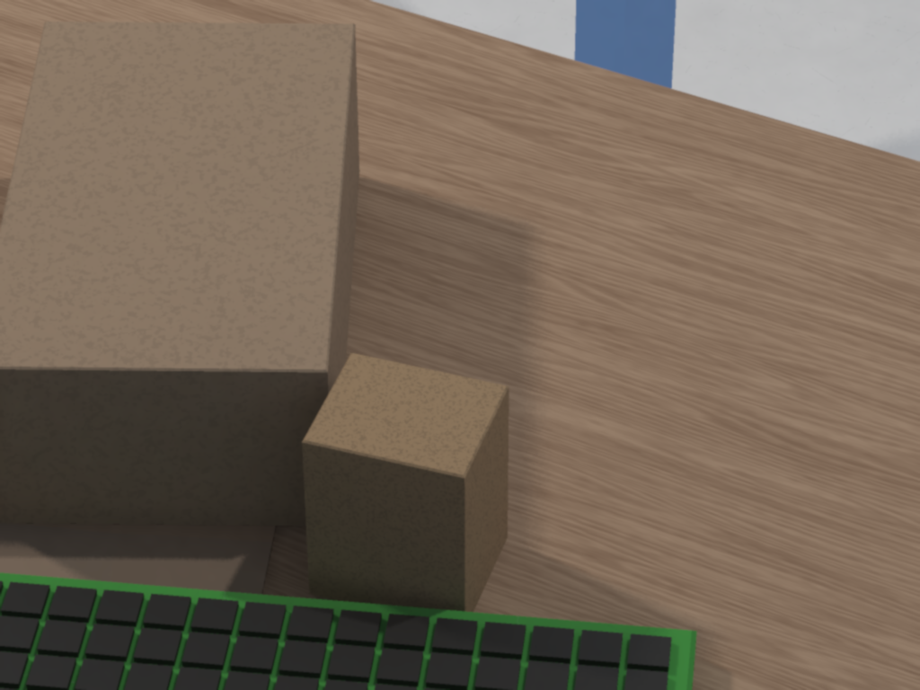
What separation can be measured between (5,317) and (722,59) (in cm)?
180.5

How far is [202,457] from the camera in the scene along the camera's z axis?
1233mm

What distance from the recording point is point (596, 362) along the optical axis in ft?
4.396

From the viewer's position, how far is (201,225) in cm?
127.3

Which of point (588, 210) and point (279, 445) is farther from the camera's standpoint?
point (588, 210)

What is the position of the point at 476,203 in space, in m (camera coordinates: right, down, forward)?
(0.008, -0.066, 1.428)

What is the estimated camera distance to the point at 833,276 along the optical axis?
4.545 feet

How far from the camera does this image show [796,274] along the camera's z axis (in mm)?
1386

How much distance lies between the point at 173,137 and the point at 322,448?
0.208 m

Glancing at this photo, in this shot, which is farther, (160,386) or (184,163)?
(184,163)

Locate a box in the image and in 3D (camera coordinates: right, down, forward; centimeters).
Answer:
[406,486], at (-2.1, 5.5, 117.3)

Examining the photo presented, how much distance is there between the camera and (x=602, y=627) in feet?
3.915

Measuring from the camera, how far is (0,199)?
1431 mm

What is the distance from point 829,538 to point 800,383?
0.098 m

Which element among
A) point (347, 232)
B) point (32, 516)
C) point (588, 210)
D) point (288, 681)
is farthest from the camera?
point (588, 210)

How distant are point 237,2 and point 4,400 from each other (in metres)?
0.400

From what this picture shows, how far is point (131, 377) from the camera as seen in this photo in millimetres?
1206

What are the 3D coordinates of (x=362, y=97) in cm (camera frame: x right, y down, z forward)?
(-4.8, -12.1, 149.3)
